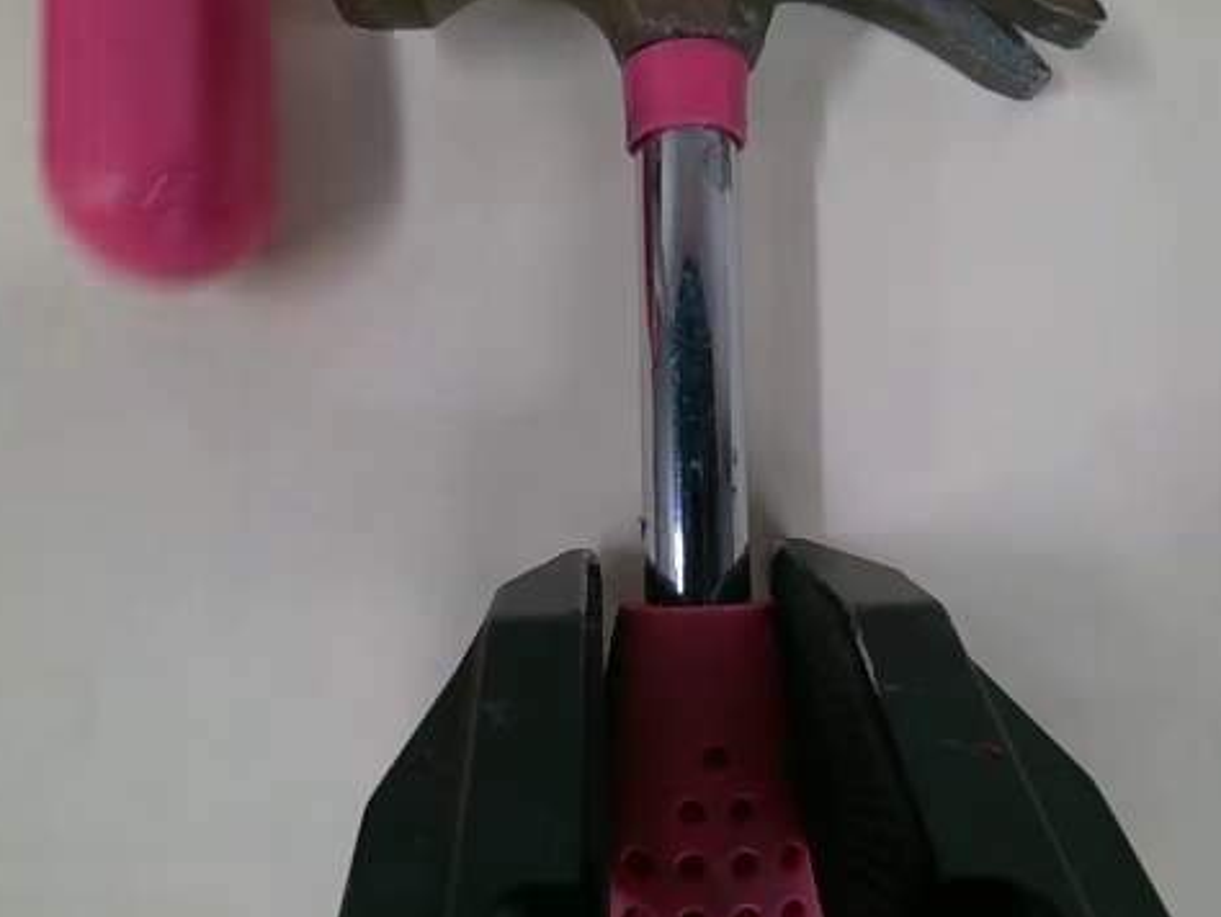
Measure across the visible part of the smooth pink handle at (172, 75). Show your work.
Real span ≈ 2.0 cm
Edges: (45, 75), (271, 75)
Span in the image = 271 - 45 = 226 px
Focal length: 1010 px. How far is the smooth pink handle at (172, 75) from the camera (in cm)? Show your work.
Depth = focal length × real span / span in the image = 1010 × 2.0 / 226 = 8.9 cm
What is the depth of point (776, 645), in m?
0.088
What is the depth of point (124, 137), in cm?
8.9
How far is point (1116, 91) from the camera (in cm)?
9.9
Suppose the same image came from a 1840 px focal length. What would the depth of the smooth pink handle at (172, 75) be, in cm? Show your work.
Depth = focal length × real span / span in the image = 1840 × 2.0 / 226 = 16.3 cm
